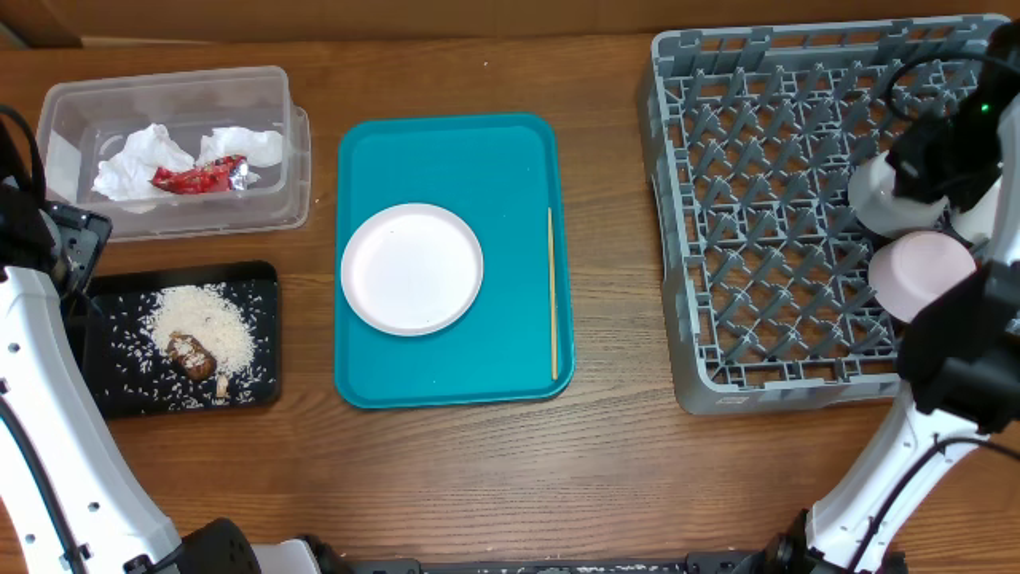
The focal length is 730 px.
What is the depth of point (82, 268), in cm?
56.8
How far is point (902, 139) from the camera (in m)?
0.75
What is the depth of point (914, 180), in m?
0.76
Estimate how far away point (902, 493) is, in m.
0.61
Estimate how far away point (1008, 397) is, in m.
0.54
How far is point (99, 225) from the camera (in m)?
0.59
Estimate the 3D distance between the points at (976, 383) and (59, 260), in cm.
65.5
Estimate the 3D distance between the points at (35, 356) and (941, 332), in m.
0.58
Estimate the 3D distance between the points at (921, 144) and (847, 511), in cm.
38.2
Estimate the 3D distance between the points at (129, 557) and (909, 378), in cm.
54.1
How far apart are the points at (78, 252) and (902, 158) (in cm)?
76.7
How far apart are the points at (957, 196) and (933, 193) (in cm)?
2.5
